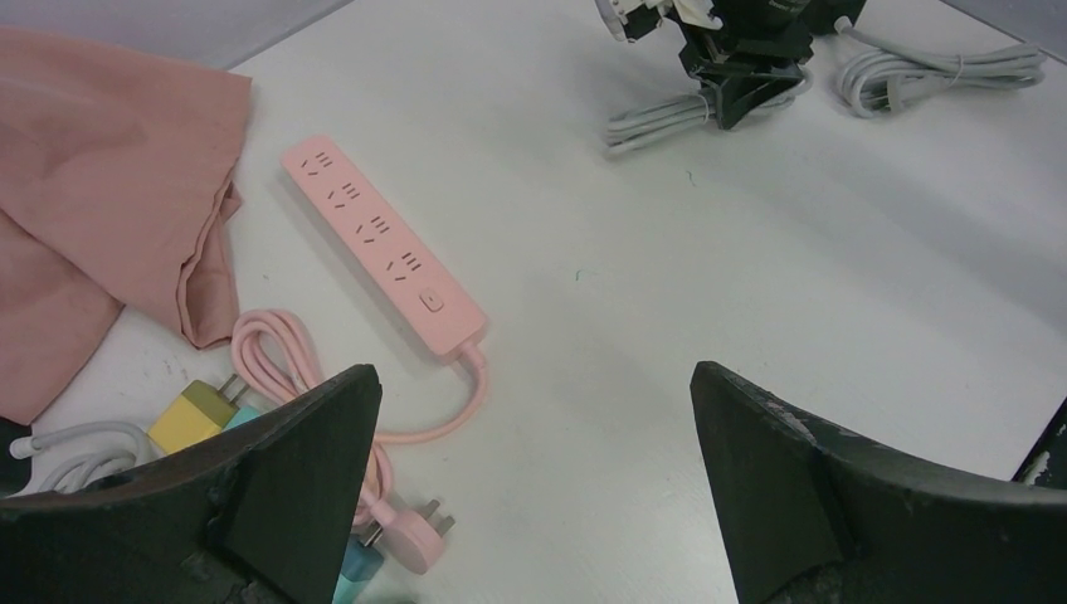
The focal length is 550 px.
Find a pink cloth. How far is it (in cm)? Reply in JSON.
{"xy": [101, 189], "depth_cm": 40.7}
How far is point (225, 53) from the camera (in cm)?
52.8
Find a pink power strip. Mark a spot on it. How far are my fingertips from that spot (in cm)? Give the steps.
Where the fingertips would meet: pixel (535, 372), depth ≈ 14.9 cm
Pink power strip: pixel (379, 240), depth ≈ 40.5 cm
Ahead = object depth - fingertip depth = 40.5 - 14.9 = 25.6 cm
Right of the fingertips ≈ -11.9 cm
Down from the fingertips ≈ -6.5 cm
Straight-line distance = √(ahead² + right² + down²) = √(25.6² + (-11.9)² + (-6.5)²) = 29.0 cm
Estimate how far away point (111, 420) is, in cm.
37.0
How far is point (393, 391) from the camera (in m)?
0.384
